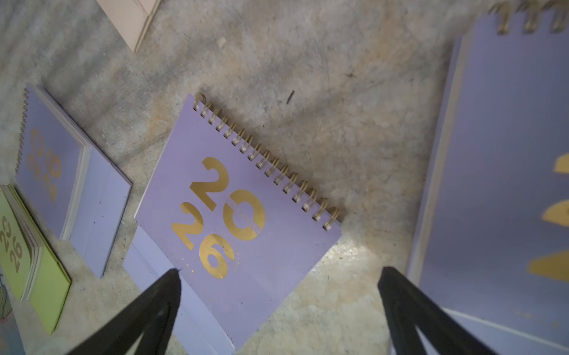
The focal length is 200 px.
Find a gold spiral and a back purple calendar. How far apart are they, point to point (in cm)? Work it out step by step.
Gold spiral: at (208, 105), depth ≈ 16.5 cm
Back purple calendar: at (232, 231), depth ≈ 15.9 cm
Offset in the image plane ≈ 9.8 cm
Depth offset = 16.5 - 15.9 = 0.6 cm
Total distance = √(offset in the image plane² + depth offset²) = √(9.8² + 0.6²) = 9.8 cm
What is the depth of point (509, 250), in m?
0.106
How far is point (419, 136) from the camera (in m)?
0.116
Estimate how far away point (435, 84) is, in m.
0.110
